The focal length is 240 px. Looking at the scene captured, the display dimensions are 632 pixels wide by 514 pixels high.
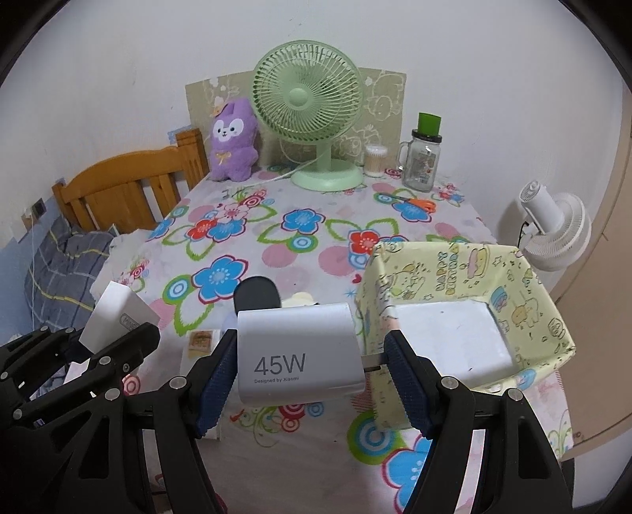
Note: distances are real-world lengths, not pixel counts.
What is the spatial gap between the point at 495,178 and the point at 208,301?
2.767ft

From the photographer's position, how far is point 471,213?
1.504 ft

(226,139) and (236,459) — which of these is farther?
(226,139)

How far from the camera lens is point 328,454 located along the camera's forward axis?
0.564 feet

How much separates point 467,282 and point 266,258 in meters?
0.280

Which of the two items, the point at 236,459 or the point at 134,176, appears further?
the point at 134,176

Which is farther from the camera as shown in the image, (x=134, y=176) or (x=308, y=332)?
(x=134, y=176)

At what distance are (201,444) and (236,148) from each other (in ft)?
1.929

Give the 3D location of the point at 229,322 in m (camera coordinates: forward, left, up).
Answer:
(0.277, 0.102, -0.063)

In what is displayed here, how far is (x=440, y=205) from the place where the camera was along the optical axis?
0.474 meters

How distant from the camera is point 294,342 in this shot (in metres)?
0.106

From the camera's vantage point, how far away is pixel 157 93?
0.466 meters

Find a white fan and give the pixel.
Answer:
[553,229]

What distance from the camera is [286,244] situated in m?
0.379

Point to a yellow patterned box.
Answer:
(466, 292)

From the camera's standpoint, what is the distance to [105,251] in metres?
0.662

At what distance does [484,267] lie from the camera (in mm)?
237

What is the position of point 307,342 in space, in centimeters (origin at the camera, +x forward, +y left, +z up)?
(10.6, 0.3, -3.2)

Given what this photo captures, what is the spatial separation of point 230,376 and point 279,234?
1.060ft
